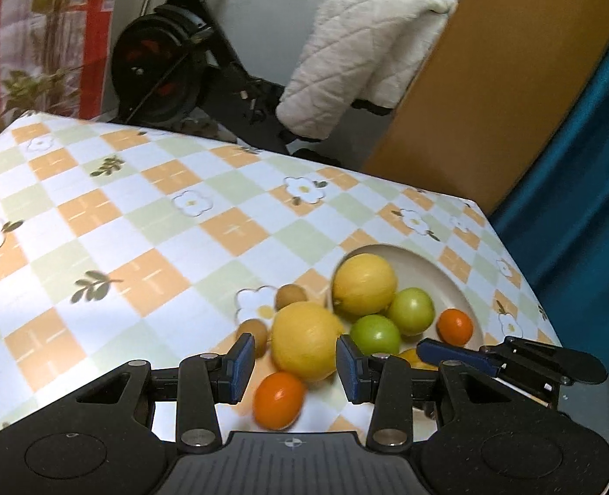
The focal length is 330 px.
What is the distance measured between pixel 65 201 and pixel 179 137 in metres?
0.20

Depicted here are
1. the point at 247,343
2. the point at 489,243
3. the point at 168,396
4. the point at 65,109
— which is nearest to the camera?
the point at 168,396

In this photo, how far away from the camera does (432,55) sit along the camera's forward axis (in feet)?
1.74

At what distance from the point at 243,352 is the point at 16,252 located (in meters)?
0.26

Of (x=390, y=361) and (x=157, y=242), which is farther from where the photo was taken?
(x=157, y=242)

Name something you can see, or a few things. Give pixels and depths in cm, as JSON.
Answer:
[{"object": "exercise bike", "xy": [167, 67], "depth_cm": 96.5}, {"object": "white quilted jacket", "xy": [363, 53], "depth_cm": 66.0}, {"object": "lemon", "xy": [364, 284], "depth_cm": 27.9}, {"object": "small orange", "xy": [455, 327], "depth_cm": 30.7}, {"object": "tan board", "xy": [497, 83], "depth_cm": 50.9}]

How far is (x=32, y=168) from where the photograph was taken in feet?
0.92

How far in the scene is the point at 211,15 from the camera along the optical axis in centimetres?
85.3

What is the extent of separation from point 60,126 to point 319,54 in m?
0.60

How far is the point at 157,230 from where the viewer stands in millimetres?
297

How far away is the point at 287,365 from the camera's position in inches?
8.67

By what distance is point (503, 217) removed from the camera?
0.66 metres

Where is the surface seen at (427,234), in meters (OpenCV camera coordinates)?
(0.189, -0.021, 0.475)

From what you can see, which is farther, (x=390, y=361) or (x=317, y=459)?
(x=390, y=361)

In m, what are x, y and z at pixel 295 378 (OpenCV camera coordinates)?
(-0.006, 0.092, 0.218)

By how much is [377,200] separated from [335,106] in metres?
0.40

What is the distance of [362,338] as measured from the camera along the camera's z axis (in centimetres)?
25.2

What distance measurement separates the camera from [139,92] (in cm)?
105.7
